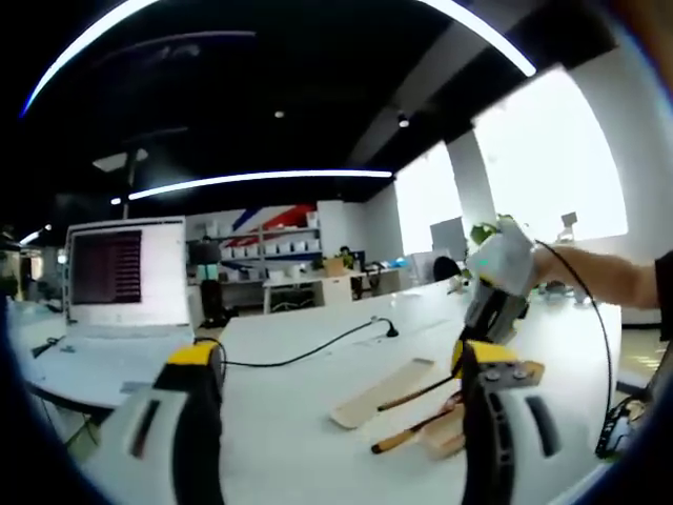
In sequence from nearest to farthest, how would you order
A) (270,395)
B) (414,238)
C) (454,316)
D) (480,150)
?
(270,395) < (454,316) < (480,150) < (414,238)

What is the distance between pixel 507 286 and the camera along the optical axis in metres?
0.179

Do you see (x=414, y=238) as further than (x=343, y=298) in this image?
Yes

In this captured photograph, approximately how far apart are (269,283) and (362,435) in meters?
2.903

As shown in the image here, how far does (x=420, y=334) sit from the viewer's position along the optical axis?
568 mm

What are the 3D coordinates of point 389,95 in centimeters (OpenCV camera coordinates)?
(54.9, -177.8, 202.3)

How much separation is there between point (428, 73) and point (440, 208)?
230.1cm

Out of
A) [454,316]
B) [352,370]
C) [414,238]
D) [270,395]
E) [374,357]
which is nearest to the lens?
[270,395]

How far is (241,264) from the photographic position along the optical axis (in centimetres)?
476.4

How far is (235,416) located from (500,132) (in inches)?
131.36

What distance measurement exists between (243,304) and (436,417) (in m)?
5.231

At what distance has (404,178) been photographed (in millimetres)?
4256

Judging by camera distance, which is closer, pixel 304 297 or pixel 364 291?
pixel 364 291

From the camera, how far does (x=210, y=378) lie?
7.0 cm

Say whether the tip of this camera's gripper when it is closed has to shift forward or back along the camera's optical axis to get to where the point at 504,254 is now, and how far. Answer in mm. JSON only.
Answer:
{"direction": "forward", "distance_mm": 55}

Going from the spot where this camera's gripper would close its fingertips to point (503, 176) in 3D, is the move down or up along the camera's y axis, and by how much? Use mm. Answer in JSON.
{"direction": "up", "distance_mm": 990}

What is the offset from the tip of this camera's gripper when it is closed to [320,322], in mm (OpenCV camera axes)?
(-82, 231, 701)

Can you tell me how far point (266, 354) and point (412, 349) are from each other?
385 mm

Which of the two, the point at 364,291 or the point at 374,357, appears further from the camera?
the point at 364,291

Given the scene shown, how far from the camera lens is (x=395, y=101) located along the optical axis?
213.7cm

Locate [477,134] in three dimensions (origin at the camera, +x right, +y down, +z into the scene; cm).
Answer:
(190.7, -162.5, 232.6)

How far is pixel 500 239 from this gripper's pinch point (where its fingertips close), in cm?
19.4

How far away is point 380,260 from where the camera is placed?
5.421 meters

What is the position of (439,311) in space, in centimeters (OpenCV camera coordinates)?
(36.4, 23.1, 74.3)

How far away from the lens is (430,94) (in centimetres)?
198.2

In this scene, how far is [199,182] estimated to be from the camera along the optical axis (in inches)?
124.11

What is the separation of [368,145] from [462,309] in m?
3.270
